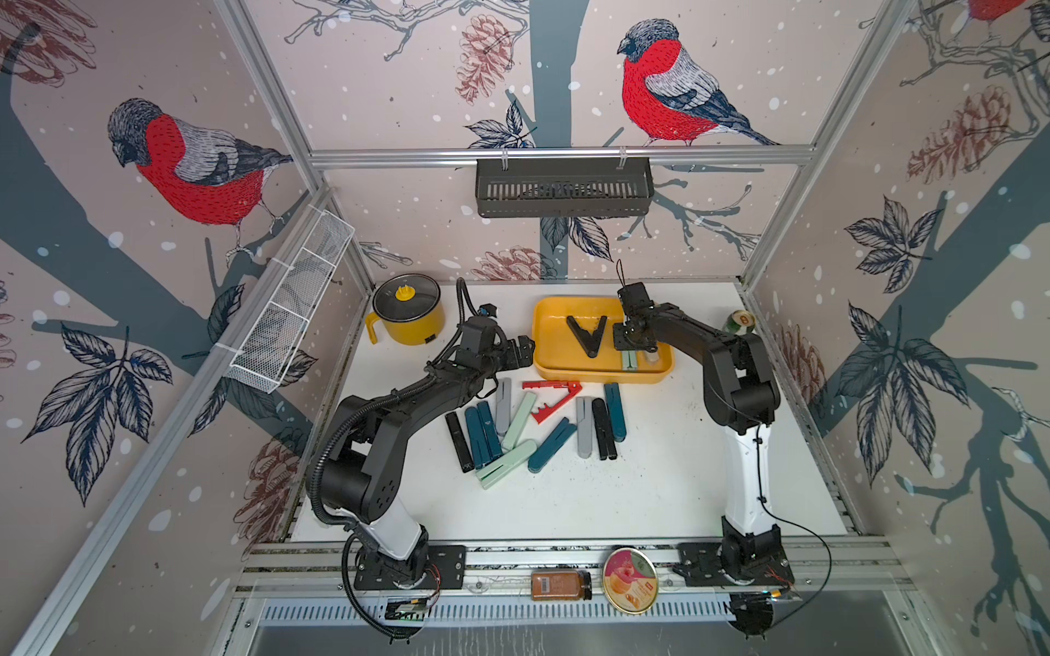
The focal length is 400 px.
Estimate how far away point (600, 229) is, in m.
1.15
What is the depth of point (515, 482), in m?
0.86
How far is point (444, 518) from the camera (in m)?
0.81
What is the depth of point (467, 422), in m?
0.93
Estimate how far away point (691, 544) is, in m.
0.76
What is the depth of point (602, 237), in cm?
117.1
